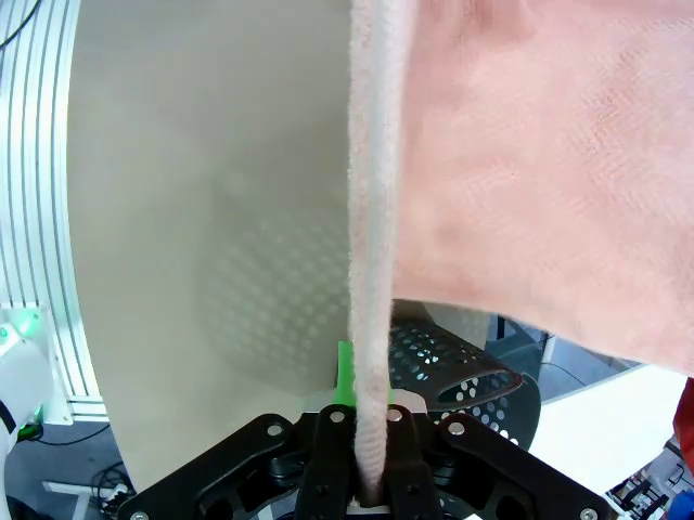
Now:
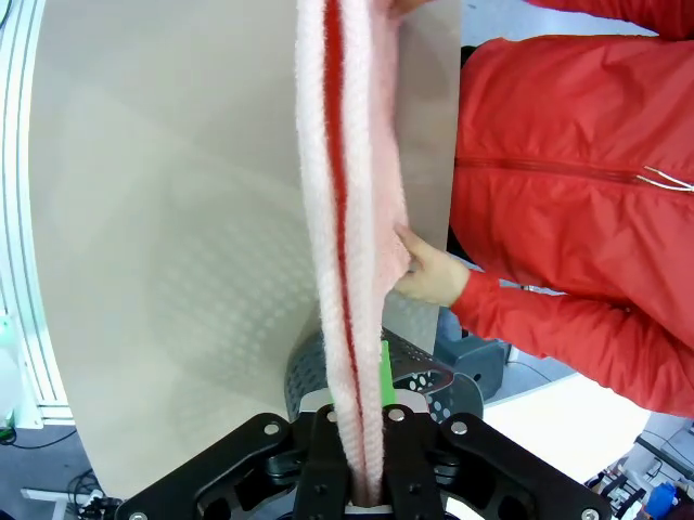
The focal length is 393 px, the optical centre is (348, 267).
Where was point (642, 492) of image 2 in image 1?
[665, 498]
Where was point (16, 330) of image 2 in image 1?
[48, 324]
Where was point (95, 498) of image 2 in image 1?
[120, 493]
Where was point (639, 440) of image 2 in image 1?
[668, 444]
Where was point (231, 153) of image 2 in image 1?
[286, 142]
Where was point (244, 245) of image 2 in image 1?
[297, 238]
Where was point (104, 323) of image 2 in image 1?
[146, 318]
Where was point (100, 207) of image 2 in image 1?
[144, 196]
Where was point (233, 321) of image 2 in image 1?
[283, 317]
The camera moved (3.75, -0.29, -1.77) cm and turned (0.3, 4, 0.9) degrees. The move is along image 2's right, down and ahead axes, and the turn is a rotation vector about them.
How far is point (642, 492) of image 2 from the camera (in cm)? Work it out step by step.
Same point in image 1: (665, 498)
Lens distortion: too large to triangulate
Depth ≈ 231.7 cm
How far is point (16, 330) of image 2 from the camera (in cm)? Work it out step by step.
Same point in image 1: (48, 324)
Lens distortion: too large to triangulate
Depth ≈ 51.2 cm
